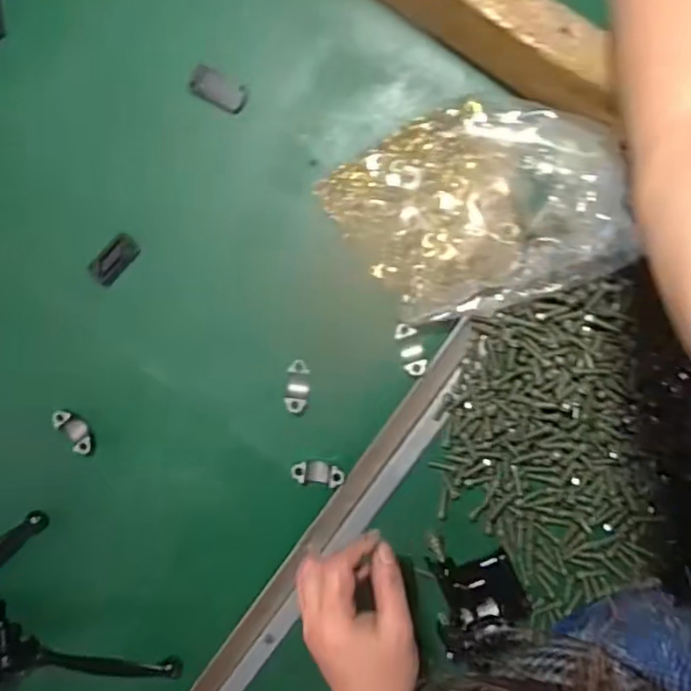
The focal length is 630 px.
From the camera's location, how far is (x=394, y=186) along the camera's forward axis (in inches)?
19.06

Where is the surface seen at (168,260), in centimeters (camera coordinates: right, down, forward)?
(-15.3, -7.4, 54.5)

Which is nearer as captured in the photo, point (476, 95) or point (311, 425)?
point (476, 95)

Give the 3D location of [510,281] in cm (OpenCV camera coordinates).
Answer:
(12.7, -5.0, 48.9)

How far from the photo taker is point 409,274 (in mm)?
497

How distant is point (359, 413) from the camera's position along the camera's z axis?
0.539 meters

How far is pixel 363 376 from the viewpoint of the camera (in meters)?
0.536

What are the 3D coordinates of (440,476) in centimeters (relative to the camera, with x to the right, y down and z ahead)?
(8.0, 11.1, 53.9)

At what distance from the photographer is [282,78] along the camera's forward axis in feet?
1.698

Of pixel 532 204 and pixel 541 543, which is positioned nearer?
pixel 532 204

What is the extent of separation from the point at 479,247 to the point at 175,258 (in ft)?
0.841

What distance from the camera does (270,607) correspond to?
56.5 cm

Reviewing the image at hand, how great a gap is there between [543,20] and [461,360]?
0.832 feet

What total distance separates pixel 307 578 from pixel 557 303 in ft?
0.907

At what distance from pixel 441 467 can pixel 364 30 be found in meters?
0.363

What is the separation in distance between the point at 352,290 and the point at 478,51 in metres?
0.207

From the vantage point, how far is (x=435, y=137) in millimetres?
483

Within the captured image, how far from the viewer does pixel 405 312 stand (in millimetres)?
507

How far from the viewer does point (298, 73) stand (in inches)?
20.31

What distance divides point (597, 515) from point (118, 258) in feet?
1.510
